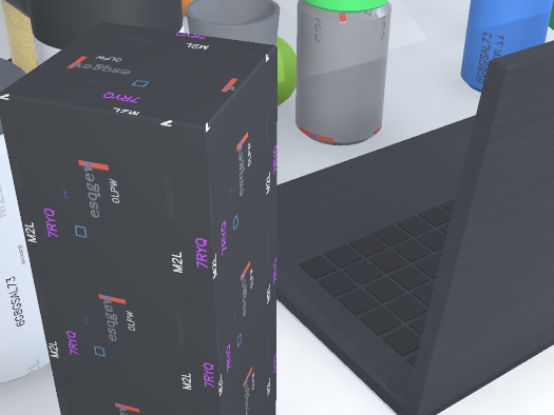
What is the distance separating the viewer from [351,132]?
1.994 ft

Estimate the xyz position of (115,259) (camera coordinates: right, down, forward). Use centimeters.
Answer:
(-5.2, 1.7, 26.2)

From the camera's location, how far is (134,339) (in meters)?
0.280

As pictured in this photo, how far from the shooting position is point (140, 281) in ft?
0.866

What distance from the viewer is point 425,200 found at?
0.534 m

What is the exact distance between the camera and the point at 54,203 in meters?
0.257

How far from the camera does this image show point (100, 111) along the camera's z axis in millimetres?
233

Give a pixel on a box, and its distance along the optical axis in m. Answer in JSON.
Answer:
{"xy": [154, 259], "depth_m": 0.257}

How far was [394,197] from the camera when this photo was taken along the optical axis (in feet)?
1.761

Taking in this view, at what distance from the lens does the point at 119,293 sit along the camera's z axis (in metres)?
0.270

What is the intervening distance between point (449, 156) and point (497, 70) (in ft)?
1.047

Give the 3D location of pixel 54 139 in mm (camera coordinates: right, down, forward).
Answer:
(-66, -20, 243)

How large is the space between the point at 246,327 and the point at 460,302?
98mm

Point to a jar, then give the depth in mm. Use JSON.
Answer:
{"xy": [507, 7], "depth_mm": 646}

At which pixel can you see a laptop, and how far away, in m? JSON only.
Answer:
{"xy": [532, 214], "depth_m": 0.333}
